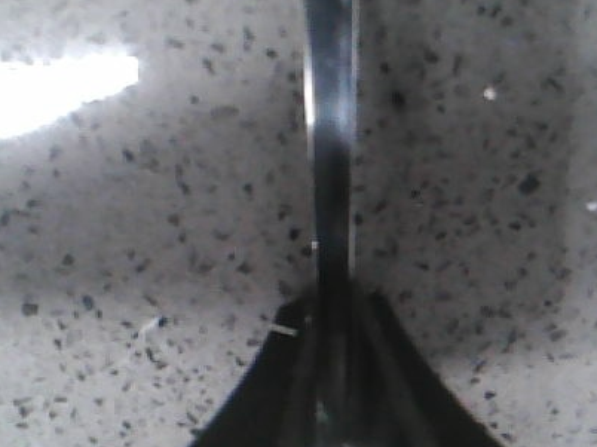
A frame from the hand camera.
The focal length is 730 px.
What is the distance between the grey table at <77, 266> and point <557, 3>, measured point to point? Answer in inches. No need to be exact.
3 in
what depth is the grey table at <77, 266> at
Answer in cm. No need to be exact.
12 cm
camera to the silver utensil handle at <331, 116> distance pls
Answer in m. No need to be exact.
0.11 m
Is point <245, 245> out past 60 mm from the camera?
Yes
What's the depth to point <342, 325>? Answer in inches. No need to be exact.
5 in
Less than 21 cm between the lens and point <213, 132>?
Yes
